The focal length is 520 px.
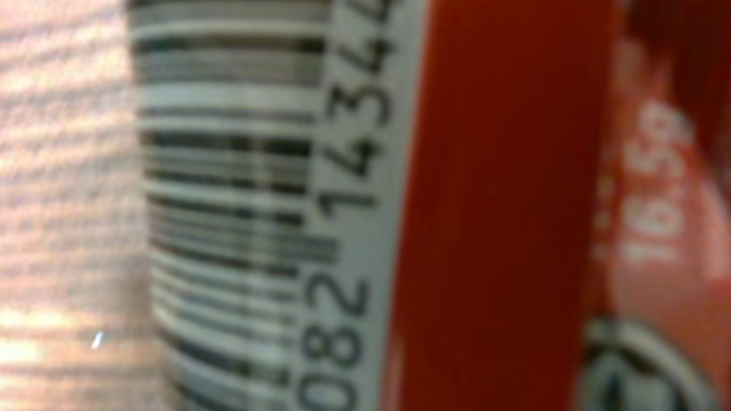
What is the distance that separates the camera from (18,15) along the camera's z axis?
11.3 cm

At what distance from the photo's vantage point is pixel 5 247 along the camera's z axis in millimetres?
118

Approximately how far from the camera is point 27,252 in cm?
11.8

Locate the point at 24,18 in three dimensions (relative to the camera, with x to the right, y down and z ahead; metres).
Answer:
(-0.073, -0.040, 0.113)

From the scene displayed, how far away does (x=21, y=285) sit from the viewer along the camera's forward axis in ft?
0.391

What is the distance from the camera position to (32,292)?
0.120m

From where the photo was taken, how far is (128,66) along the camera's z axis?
4.50 inches

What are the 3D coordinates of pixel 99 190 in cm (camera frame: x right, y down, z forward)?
(-6.0, -0.3, 11.7)

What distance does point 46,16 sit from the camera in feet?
0.371

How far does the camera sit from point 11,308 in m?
0.120

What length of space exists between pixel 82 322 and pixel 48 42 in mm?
63

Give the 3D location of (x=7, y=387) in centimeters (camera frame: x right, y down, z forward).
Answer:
(-8.6, 4.4, 12.2)

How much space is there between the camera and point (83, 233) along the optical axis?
11.8 centimetres
